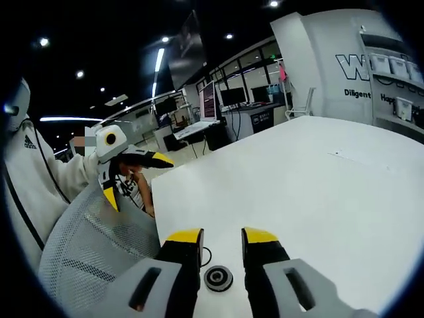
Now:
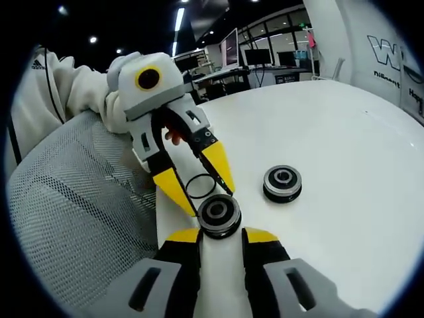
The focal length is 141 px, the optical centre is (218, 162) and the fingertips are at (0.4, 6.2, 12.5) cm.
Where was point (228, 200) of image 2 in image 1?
[223, 269]
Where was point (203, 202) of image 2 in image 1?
[206, 271]
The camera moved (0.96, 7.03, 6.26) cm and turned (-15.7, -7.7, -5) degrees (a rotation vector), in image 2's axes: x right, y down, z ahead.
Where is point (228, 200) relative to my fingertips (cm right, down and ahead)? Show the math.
Same point in image 1: (223, 269)
Lens distortion: too large to triangulate
Depth by eye ~ 13.1 cm
Right of the camera = (x - centre x) * depth / focal length = (228 - 218) * 13.1 / 141 = 0.9 cm
Down from the camera = (y - centre y) * depth / focal length = (200 - 162) * 13.1 / 141 = 3.5 cm
From the fingertips = (right, down, depth) - fingertips = (0.9, 3.5, 13.1) - (0.4, 6.2, 12.5) = (0.5, -2.7, 0.6) cm
Between the fingers? no
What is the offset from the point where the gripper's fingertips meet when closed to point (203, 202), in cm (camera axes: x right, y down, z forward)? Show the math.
Same point in image 1: (206, 271)
Lens distortion: too large to triangulate
Depth by eye ~ 13.7 cm
Right of the camera = (x - centre x) * depth / focal length = (203 - 218) * 13.7 / 141 = -1.5 cm
Down from the camera = (y - centre y) * depth / focal length = (202 - 162) * 13.7 / 141 = 3.9 cm
From the fingertips = (right, down, depth) - fingertips = (-1.5, 3.9, 13.7) - (0.4, 6.2, 12.5) = (-1.9, -2.3, 1.2) cm
Between the fingers? no
